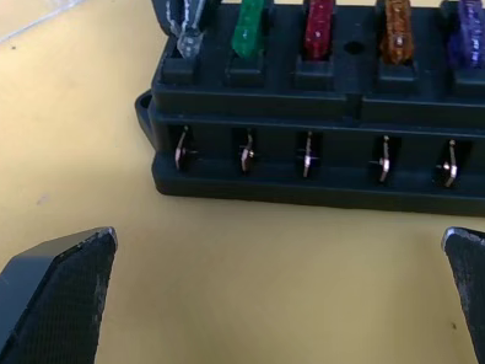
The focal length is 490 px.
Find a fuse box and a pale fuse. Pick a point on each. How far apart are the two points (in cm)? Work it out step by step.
Fuse box: pixel (357, 119), depth ~ 11.0 cm
Pale fuse: pixel (188, 42), depth ~ 11.2 cm
Difference in the image plane ~ 4.2 cm
Depth difference = 11.2 - 11.0 = 0.2 cm
Total distance = sqrt(difference in the image plane**2 + depth difference**2) = sqrt(4.2**2 + 0.2**2) = 4.2 cm
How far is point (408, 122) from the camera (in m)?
0.107
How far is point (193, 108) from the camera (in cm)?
11.2
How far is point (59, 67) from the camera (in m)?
0.157
